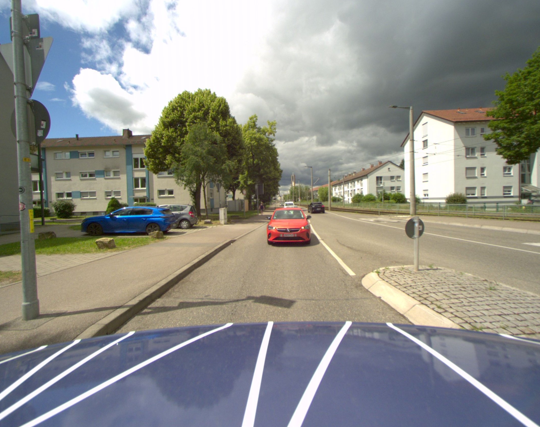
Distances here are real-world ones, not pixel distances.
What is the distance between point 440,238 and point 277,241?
23.2 ft

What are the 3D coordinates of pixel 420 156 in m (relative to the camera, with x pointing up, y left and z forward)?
(9.82, -25.62, 39.10)

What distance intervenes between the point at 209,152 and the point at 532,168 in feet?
140

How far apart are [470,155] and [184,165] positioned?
36668 mm

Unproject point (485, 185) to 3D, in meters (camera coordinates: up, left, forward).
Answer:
(3.82, -29.21, 31.13)

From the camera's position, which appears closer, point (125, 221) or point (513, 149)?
point (125, 221)

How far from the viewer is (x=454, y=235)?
34.0ft

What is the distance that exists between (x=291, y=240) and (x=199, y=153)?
11.9m

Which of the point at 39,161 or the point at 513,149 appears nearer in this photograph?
the point at 39,161

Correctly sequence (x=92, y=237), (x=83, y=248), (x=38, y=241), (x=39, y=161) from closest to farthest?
(x=83, y=248) → (x=38, y=241) → (x=92, y=237) → (x=39, y=161)

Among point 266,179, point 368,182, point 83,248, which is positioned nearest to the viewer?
point 83,248

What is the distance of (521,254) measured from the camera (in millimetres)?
6763

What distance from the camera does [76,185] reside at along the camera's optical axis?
3037cm

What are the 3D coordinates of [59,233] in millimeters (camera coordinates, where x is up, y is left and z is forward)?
(-1067, 11473, 12624)

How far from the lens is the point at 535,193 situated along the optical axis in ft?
102

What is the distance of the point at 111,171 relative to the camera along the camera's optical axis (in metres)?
30.1

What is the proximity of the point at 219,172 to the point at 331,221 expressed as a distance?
1026cm

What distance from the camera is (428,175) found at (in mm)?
37111

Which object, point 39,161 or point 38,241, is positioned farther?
point 39,161

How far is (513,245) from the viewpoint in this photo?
794cm

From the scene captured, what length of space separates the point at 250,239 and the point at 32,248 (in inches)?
326

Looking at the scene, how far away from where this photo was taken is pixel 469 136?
30907mm

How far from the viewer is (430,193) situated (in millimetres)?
36680
